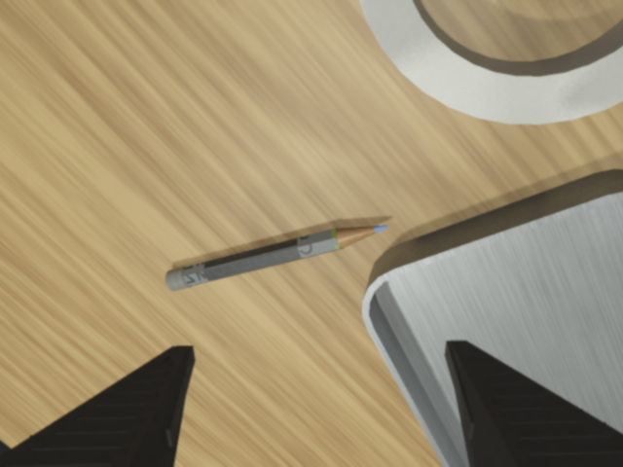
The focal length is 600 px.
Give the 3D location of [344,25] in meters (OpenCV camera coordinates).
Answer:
(0.011, -0.069, 0.197)

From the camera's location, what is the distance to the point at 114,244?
0.845ft

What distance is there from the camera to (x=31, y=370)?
11.94 inches

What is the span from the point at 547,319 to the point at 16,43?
0.739 feet

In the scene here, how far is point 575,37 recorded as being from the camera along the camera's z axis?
0.602 feet

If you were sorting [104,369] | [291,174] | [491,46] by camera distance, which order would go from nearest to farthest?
1. [491,46]
2. [291,174]
3. [104,369]

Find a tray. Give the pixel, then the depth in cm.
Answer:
(568, 316), 22.3 cm

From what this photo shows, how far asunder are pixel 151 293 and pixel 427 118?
14.2 centimetres

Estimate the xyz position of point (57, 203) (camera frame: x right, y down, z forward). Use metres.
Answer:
(-0.106, -0.012, 0.254)

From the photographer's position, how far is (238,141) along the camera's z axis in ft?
0.735

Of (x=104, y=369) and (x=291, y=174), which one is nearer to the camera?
(x=291, y=174)

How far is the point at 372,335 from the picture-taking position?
22.5 centimetres

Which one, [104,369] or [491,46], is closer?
[491,46]

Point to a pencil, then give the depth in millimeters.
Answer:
[267, 256], 233 millimeters

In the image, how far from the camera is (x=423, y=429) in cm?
24.0

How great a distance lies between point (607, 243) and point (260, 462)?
0.635 ft

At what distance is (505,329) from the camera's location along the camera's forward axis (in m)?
0.231

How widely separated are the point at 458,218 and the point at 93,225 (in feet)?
0.493

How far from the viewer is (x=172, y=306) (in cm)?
26.6
